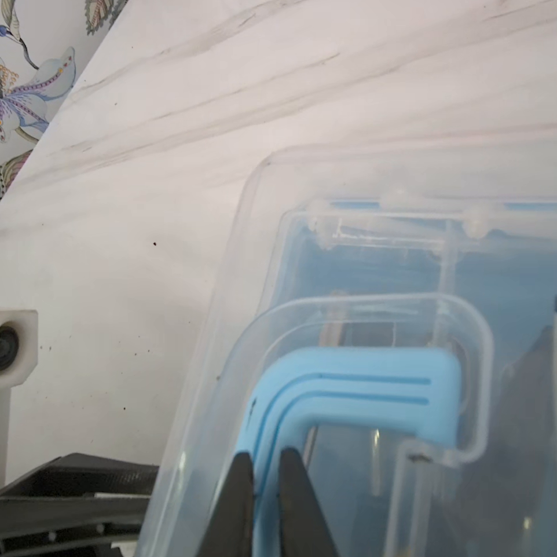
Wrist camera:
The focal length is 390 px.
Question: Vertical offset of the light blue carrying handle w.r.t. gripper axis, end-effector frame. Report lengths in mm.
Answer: Up 16 millimeters

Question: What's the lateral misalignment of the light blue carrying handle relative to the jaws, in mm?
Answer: Right 18 millimeters

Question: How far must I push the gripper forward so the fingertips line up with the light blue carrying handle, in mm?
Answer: Around 11 millimeters

